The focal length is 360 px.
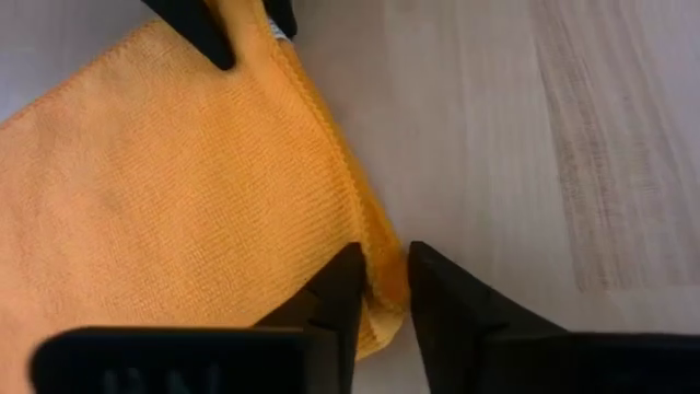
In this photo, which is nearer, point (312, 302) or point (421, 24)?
point (312, 302)

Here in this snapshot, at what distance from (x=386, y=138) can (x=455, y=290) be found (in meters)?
0.054

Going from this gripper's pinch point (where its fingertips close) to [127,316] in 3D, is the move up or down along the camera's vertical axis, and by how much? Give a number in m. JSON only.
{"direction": "down", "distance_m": 0.021}

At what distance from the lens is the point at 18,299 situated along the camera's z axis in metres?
0.132

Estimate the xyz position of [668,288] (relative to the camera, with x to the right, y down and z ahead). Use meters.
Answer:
(0.078, 0.022, 0.087)

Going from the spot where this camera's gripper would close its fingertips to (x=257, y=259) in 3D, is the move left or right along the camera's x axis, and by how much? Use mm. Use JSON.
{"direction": "left", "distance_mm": 40}

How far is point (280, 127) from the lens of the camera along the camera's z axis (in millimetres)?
116

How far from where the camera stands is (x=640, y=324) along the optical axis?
0.087 metres

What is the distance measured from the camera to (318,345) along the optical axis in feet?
0.139

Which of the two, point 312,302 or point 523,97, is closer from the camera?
point 312,302

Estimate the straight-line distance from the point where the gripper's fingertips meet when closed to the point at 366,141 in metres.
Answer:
0.038

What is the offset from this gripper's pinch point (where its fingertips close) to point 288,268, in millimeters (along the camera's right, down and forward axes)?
(-30, 2, 0)

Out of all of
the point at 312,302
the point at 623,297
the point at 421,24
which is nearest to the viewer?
the point at 312,302

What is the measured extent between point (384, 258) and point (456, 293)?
0.106 ft

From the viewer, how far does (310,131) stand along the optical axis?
4.42 inches

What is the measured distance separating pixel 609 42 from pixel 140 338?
125 millimetres

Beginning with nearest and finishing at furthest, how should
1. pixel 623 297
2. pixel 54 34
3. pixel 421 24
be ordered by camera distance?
pixel 623 297, pixel 421 24, pixel 54 34

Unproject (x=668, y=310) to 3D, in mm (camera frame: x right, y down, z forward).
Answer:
(78, 27, 86)

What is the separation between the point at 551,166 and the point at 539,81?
0.025m

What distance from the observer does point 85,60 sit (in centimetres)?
14.5

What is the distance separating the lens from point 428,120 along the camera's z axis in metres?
0.107

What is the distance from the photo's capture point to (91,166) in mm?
132

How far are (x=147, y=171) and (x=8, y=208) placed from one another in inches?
2.54

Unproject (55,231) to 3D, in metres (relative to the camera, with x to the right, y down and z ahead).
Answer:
(-0.112, 0.012, 0.132)

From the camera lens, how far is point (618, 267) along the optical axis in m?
0.090

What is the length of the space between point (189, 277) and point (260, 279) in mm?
25

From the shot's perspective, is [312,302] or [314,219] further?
[314,219]
